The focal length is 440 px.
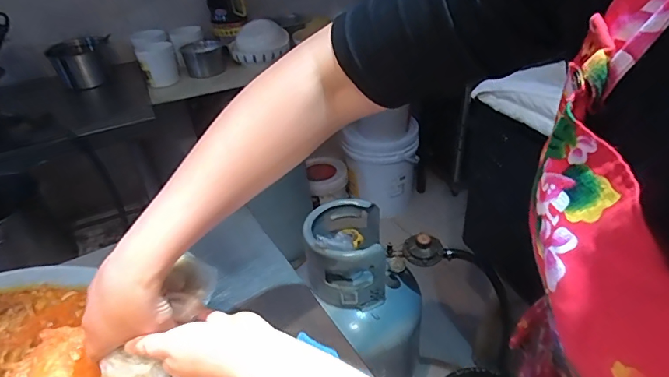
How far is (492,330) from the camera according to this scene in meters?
1.22

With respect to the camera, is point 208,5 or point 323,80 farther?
point 208,5

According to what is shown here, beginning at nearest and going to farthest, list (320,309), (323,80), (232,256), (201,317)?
(323,80) → (201,317) → (320,309) → (232,256)

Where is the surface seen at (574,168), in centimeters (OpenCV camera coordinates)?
(12.6, -1.0, 23.3)

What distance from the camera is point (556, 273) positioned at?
0.787 ft

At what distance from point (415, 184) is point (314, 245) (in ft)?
4.43

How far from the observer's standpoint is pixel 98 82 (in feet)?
4.99

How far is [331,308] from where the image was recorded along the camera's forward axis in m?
0.93

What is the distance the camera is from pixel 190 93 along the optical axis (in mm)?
1488

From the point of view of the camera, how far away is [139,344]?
14.46 inches

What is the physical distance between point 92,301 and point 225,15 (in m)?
1.54

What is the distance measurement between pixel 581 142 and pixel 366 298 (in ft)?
2.37

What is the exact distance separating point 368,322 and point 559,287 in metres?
0.76

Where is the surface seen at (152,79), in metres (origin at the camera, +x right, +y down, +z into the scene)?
(-0.611, -0.368, 1.487)

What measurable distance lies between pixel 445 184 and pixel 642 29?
1967mm

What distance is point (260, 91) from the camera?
35.9 centimetres

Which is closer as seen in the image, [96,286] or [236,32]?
[96,286]

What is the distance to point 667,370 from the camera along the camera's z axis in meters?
0.17

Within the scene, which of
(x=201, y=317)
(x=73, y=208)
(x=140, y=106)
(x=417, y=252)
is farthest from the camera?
(x=73, y=208)

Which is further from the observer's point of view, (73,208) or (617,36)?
(73,208)

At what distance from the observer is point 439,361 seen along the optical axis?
1.38m

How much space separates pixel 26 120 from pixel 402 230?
143.3cm

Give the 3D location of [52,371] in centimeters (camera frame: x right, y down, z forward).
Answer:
(-31.0, 20.1, 48.6)
